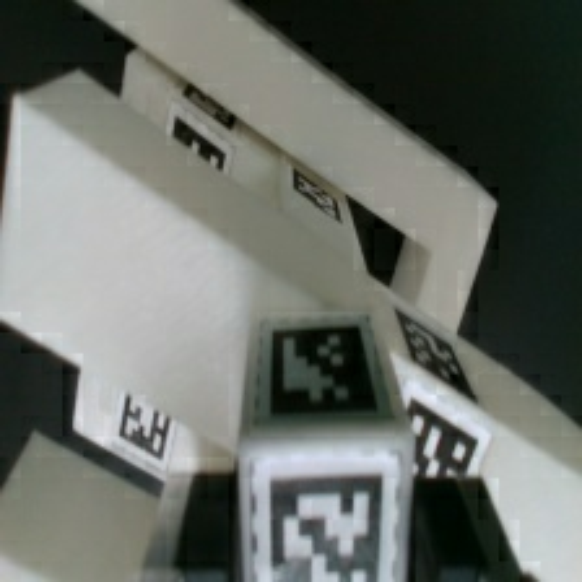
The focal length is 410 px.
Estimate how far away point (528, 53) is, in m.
0.18
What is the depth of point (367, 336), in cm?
8.5
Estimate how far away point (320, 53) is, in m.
0.18
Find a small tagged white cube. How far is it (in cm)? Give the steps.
Position in the image: (326, 453)
Edges: (240, 448), (411, 448)
Apparent size = 411 − 240 = 171 px
True size ≈ 2.8 cm
Distance from the camera = focal length × true size / apparent size = 410 × 2.8 / 171 = 6.7 cm
